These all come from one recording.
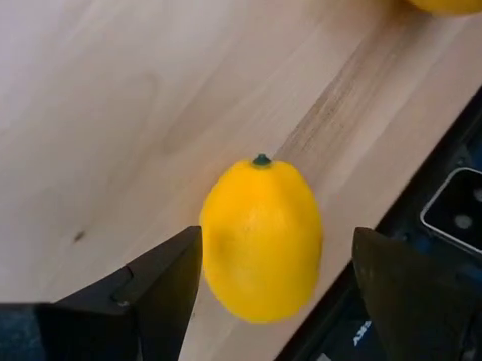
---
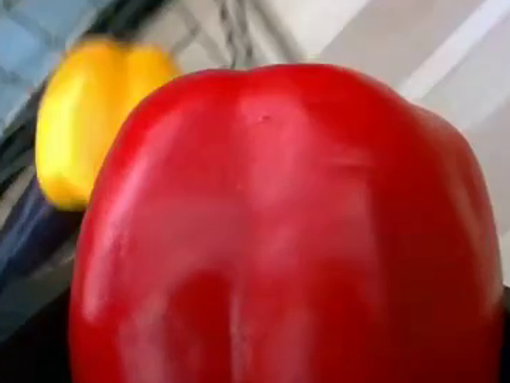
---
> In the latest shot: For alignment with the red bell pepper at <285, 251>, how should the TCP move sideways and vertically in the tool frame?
right by 0.000 m, then up by 0.027 m
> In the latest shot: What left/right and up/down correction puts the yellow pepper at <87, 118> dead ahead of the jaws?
left by 0.064 m, then up by 0.021 m
